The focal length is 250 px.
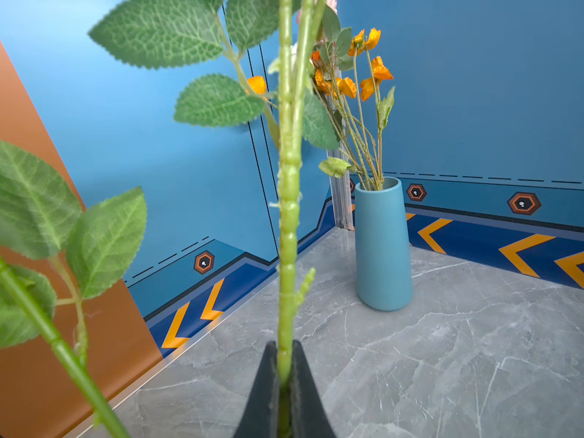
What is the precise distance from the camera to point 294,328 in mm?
461

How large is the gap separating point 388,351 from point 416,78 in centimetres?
51.4

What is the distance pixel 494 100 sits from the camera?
465mm

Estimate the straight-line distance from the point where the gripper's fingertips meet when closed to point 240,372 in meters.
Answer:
0.367

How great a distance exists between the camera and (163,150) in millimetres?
417

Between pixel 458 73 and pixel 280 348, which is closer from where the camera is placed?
pixel 280 348

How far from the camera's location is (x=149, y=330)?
45.0cm

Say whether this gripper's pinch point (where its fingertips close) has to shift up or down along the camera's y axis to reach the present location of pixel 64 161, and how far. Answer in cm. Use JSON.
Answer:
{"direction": "up", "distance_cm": 12.4}

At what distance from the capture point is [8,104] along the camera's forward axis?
28.4 centimetres

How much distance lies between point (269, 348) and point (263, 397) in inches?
0.70

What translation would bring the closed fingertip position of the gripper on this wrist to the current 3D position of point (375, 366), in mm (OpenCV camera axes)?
(129, 157, 281)

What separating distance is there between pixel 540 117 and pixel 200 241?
649 millimetres

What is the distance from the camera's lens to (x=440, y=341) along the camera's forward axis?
39.3cm

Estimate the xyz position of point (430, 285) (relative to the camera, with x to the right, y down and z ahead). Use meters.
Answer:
(0.273, 0.122, 0.496)

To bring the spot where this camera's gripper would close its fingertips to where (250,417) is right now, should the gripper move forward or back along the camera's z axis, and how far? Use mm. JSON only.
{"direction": "back", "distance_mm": 36}

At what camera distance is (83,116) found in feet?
1.099

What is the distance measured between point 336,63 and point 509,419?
1.725 ft

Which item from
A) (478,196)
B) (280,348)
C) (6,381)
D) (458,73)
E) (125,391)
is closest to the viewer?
(280,348)

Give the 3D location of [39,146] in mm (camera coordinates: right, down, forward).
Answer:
(-332, -90, 309)

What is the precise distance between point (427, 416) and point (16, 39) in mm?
659

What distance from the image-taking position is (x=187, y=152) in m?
0.446

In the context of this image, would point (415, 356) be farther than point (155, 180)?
No

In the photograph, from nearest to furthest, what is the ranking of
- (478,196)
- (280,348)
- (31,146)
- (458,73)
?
(280,348) → (31,146) → (458,73) → (478,196)

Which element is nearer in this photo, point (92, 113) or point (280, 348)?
point (280, 348)

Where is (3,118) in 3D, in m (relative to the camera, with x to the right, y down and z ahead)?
(-0.351, -0.114, 0.282)

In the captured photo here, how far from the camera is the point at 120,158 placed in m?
0.375

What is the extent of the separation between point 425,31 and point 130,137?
1.913 ft
